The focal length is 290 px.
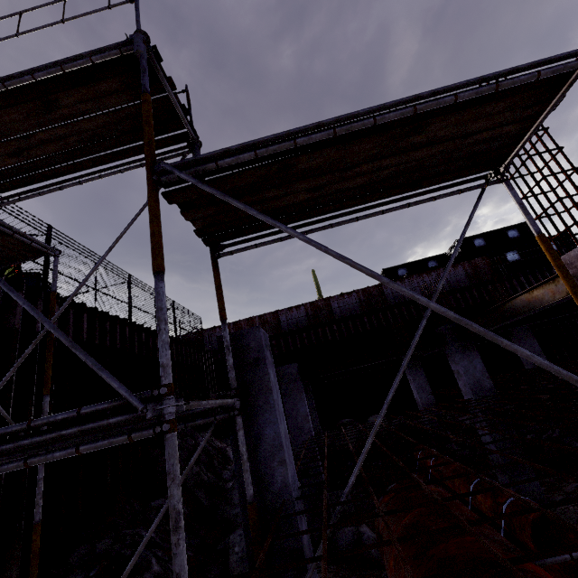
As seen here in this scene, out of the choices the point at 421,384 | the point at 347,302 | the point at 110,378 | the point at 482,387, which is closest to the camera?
the point at 110,378

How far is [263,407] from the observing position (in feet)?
11.5

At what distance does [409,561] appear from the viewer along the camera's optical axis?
8.73 feet

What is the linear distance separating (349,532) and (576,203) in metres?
8.01

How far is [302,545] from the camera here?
9.89 ft

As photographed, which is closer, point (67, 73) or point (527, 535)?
point (67, 73)

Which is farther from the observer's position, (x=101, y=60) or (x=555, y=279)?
(x=555, y=279)

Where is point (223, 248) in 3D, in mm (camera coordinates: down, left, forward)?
(-552, 899, 3969)

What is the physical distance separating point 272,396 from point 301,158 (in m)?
2.71

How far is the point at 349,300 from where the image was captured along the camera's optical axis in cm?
2145

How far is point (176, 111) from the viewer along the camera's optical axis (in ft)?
13.7

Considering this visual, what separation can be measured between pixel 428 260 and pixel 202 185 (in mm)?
28169

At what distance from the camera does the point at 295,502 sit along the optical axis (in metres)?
3.23

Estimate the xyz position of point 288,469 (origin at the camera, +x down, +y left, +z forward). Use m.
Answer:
(2.06, 0.01, 3.31)

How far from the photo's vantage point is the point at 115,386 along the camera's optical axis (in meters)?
1.90

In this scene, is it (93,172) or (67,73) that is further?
(93,172)

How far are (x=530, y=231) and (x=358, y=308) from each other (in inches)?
654

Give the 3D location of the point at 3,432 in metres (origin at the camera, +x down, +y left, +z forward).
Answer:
(0.96, 1.91, 1.93)

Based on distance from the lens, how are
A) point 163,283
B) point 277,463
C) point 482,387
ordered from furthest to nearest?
point 482,387 > point 277,463 > point 163,283

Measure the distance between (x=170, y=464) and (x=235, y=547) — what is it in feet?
21.6

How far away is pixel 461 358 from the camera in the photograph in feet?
26.3

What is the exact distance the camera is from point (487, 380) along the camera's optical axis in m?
7.77

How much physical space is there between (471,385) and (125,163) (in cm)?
941
